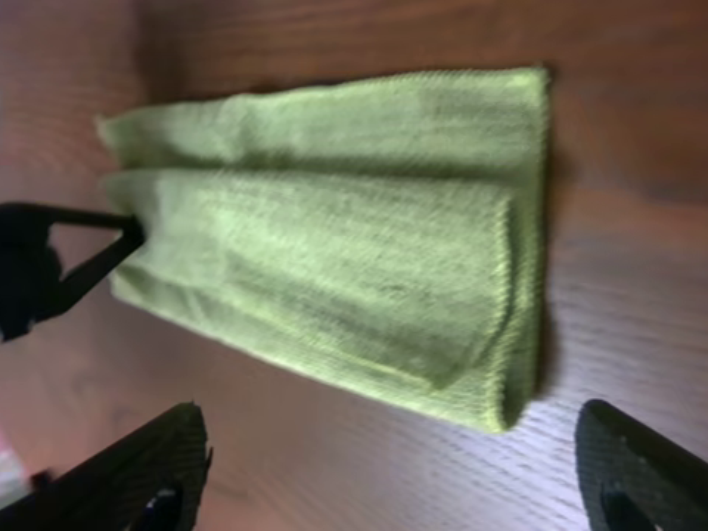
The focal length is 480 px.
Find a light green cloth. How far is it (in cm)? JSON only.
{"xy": [335, 201], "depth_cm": 19.1}
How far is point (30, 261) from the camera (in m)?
0.25
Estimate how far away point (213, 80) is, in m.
0.26
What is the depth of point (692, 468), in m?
0.07
